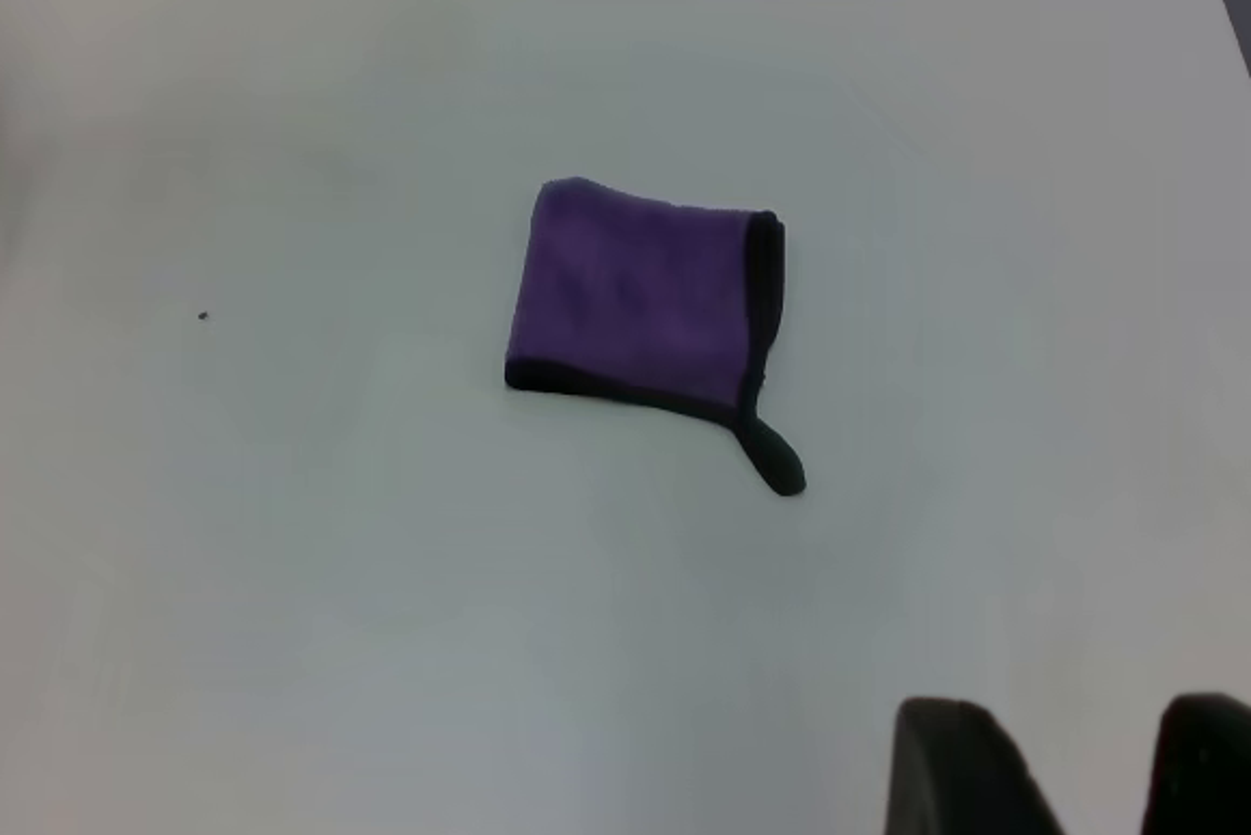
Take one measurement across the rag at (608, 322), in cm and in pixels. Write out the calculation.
Physical span ≈ 11.2 cm
Edges: (517, 306), (769, 352)
Apparent span = √((769 − 517)² + (352 − 306)²) = 256 px
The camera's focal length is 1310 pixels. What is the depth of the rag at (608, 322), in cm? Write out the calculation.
Distance from the camera = focal length × physical span ÷ apparent span = 1310 × 11.2 ÷ 256 = 57.3 cm
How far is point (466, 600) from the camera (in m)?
0.512
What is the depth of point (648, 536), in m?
0.529
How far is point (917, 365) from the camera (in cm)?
58.1
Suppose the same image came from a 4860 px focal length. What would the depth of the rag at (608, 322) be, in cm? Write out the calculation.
Distance from the camera = focal length × physical span ÷ apparent span = 4860 × 11.2 ÷ 256 = 212.6 cm
